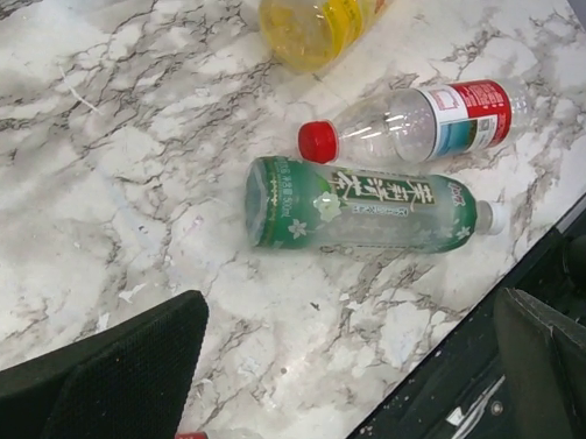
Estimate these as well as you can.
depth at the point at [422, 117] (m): 0.393
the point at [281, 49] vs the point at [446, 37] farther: point at [446, 37]
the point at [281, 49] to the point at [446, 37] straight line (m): 0.197
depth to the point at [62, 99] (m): 0.365
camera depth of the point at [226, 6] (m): 0.426
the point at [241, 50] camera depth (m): 0.421
